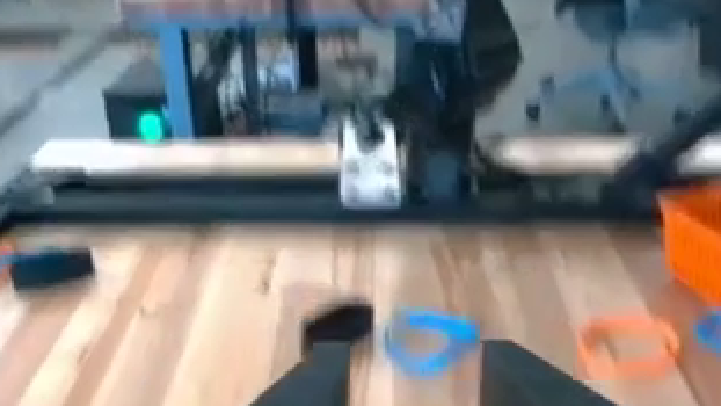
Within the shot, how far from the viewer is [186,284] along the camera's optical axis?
21.84 inches

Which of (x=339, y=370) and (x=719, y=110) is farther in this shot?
(x=719, y=110)

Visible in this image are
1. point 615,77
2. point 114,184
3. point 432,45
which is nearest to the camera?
point 432,45

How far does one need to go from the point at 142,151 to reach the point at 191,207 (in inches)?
5.99

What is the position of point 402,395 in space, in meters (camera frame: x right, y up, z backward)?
(0.025, -0.114, -0.440)

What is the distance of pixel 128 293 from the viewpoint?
0.55 meters

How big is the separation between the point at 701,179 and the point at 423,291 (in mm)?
300

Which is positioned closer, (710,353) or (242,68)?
(710,353)

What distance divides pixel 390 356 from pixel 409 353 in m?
0.01

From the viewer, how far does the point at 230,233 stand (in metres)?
0.62

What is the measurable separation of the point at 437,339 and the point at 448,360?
0.02m

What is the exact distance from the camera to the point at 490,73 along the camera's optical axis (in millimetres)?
574

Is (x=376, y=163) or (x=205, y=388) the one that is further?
(x=376, y=163)

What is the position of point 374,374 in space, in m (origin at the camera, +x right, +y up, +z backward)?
(0.008, -0.106, -0.459)

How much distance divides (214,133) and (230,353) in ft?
5.09

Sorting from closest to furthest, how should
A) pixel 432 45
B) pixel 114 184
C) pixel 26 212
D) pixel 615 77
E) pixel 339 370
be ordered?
pixel 339 370
pixel 432 45
pixel 26 212
pixel 114 184
pixel 615 77

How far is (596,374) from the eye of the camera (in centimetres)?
45.2

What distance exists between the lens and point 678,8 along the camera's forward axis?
0.45 meters

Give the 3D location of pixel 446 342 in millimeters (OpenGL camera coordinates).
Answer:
(56, -91, -486)

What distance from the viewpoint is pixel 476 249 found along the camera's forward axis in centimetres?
59.4

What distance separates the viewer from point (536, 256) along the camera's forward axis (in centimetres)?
58.1

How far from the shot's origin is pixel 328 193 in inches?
25.58

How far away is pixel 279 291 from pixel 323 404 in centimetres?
46.7
